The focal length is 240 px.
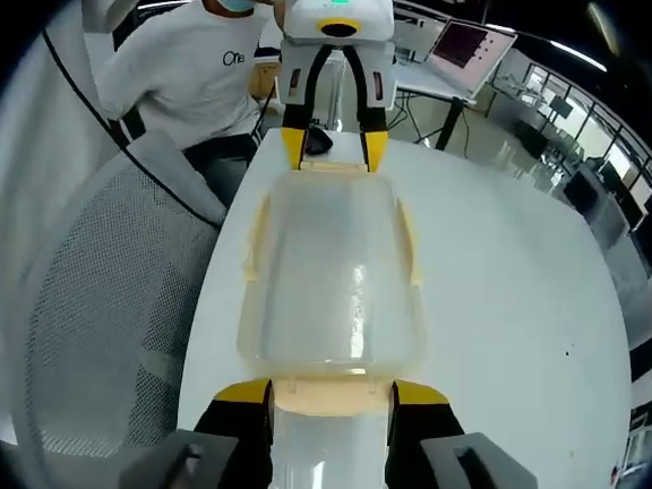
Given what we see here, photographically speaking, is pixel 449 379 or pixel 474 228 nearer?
pixel 449 379

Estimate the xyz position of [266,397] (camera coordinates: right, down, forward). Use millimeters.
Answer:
(-25, 63, 82)

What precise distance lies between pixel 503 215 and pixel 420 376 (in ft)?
1.274

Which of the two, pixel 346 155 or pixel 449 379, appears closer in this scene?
pixel 449 379

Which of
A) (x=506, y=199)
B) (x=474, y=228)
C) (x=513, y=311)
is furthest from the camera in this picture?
(x=506, y=199)

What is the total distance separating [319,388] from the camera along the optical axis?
104mm

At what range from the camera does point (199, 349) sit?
0.215m

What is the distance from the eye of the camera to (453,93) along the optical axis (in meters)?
0.428

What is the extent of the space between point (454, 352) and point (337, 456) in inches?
7.04

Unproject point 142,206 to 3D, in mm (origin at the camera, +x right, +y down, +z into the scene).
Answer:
(-209, -49, 211)

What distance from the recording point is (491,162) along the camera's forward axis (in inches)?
86.01

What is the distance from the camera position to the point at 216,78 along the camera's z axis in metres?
0.503

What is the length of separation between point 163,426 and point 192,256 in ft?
0.733

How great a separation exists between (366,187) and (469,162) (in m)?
0.494

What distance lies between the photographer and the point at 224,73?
51.0 cm

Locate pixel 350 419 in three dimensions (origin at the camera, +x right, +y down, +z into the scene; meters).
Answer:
(0.024, 0.172, 0.189)

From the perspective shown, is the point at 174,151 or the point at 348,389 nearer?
the point at 348,389

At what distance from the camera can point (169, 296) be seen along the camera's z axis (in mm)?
239

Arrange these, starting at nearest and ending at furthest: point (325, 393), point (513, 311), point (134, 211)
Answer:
point (325, 393)
point (134, 211)
point (513, 311)

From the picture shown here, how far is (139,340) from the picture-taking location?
0.611 ft

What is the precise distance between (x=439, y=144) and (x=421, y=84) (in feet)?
1.034

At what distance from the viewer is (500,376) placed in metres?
0.214

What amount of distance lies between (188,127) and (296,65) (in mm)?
567
